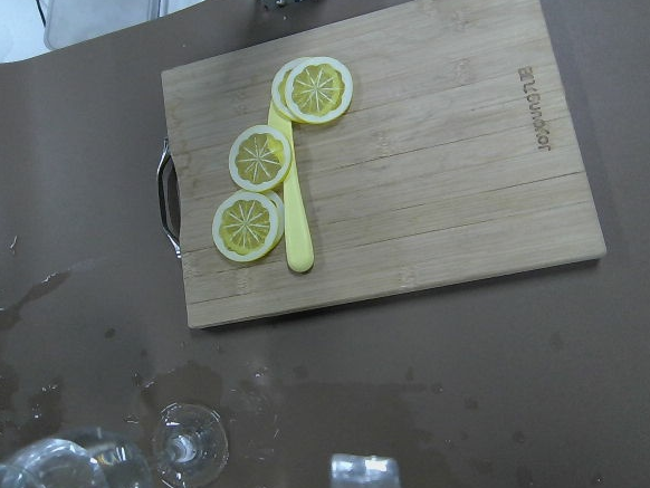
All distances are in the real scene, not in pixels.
Please compute the straight-line distance between the spot at pixel 20,254 and the spot at pixel 435,250. Round it. Answer: 15 inches
closer one? the spot at pixel 335,345 / the spot at pixel 20,254 Answer: The spot at pixel 335,345
Do you think the spot at pixel 158,5 or the spot at pixel 106,403 is closer to the camera? Answer: The spot at pixel 106,403
From this vantage point, how far off is the spot at pixel 435,250? Round it. Answer: 16 inches
Tell me the distance from the viewpoint to the spot at pixel 136,423. Round it. Answer: 17 inches
Camera distance of the spot at pixel 414,427? Round it. Answer: 16 inches
